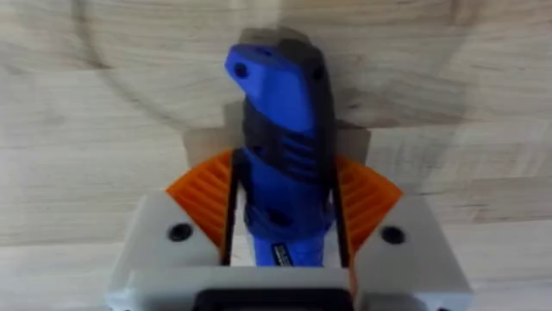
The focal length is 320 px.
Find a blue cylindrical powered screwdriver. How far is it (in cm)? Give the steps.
Location: (286, 173)
Edges: (243, 159), (333, 148)
Apparent span = sqrt((333 - 243)^2 + (159 - 148)^2) = 91 px
Real span: about 5.1 cm
Depth = focal length * real span / apparent span = 320 * 5.1 / 91 = 17.9 cm
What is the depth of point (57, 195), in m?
0.213
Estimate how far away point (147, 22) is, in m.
0.150
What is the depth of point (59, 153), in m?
0.193
